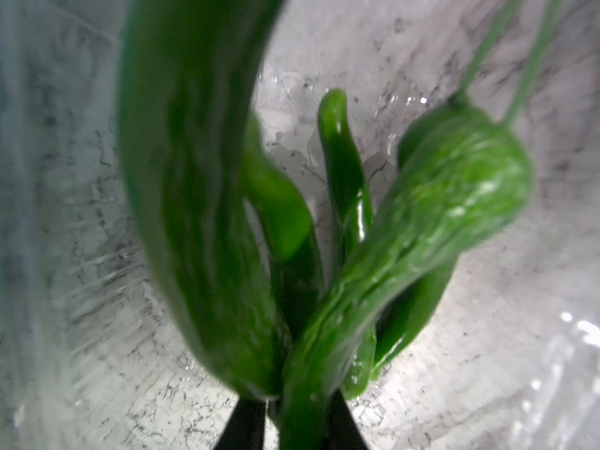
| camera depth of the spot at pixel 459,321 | 11.3 cm |
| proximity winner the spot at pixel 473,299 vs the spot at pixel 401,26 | The spot at pixel 401,26 |
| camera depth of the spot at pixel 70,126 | 9.4 cm |
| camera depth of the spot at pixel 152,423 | 13.0 cm |
